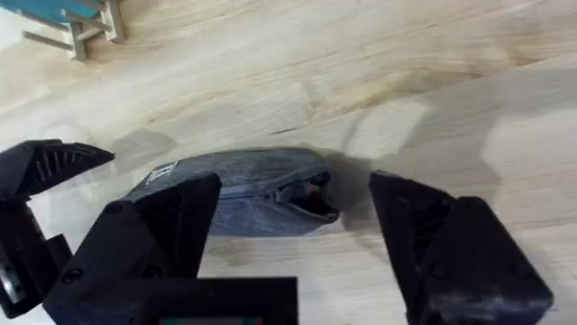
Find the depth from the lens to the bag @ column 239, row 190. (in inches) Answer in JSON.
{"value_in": 10.9}
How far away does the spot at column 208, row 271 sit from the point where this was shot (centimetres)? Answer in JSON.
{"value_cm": 39.3}
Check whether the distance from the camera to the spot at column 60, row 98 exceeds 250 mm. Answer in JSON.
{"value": true}
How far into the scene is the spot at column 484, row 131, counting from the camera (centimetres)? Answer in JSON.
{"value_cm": 28.9}
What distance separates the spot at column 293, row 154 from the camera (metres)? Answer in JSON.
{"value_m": 0.302}
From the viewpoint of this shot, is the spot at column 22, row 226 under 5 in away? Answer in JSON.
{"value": false}
